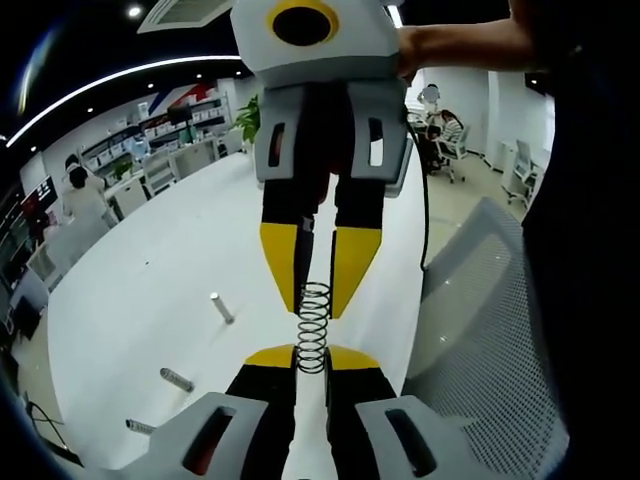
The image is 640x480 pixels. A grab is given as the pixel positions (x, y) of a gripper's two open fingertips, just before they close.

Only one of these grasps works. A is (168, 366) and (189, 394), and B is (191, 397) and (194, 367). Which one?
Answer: A

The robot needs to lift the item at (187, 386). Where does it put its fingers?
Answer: [[167, 388], [188, 372]]

